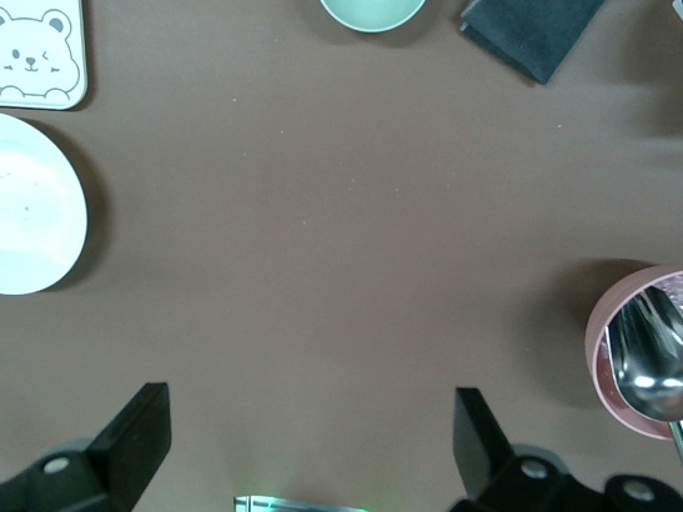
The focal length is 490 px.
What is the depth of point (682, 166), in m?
0.544
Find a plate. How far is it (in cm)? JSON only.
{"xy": [15, 204], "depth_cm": 60.8}
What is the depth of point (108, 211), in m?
0.606
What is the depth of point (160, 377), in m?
0.654
